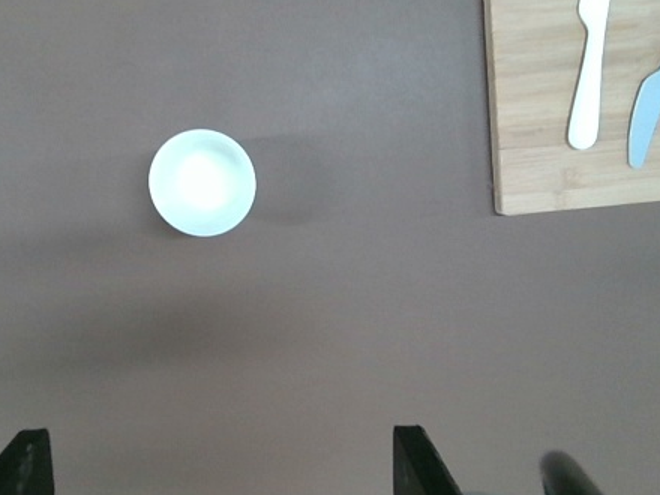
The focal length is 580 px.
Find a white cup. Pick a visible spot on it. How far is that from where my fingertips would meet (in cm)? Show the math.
Where the fingertips would meet: at (221, 435), depth ≈ 16.4 cm
White cup: at (201, 173), depth ≈ 43.8 cm
Ahead = object depth - fingertip depth = 43.8 - 16.4 = 27.4 cm
Right of the fingertips ≈ -3.3 cm
Down from the fingertips ≈ -9.8 cm
Distance = √(ahead² + right² + down²) = √(27.4² + (-3.3)² + (-9.8)²) = 29.3 cm
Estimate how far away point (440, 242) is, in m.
0.496
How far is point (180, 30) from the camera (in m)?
0.478
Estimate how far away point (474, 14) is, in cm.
47.1
